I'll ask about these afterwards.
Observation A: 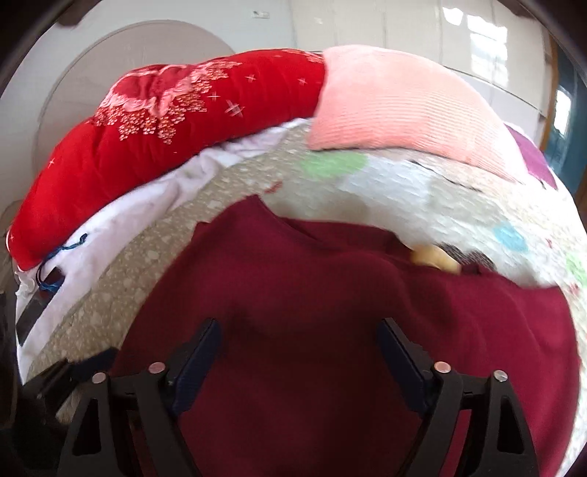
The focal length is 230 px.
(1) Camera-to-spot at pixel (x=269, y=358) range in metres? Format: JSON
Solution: {"estimate_m": 0.116}
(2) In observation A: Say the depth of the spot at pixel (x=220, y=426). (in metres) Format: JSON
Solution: {"estimate_m": 0.093}
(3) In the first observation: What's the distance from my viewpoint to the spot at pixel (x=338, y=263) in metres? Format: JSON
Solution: {"estimate_m": 0.142}
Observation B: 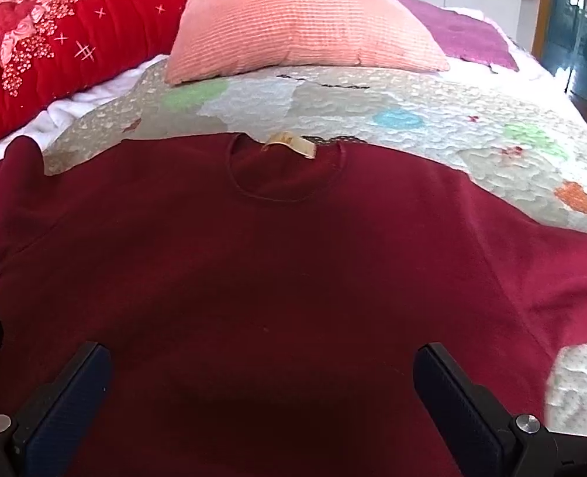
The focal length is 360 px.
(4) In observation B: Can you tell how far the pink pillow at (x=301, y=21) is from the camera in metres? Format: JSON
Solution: {"estimate_m": 0.421}
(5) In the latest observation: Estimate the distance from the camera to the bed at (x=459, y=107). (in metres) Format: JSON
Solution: {"estimate_m": 0.400}
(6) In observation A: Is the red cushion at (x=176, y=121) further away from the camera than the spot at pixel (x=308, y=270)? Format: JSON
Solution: {"estimate": true}
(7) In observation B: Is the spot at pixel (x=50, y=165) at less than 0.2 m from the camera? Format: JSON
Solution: {"estimate": false}
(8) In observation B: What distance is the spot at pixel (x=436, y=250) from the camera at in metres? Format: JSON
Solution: {"estimate_m": 0.217}
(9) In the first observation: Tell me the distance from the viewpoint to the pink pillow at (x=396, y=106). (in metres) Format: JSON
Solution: {"estimate_m": 0.239}
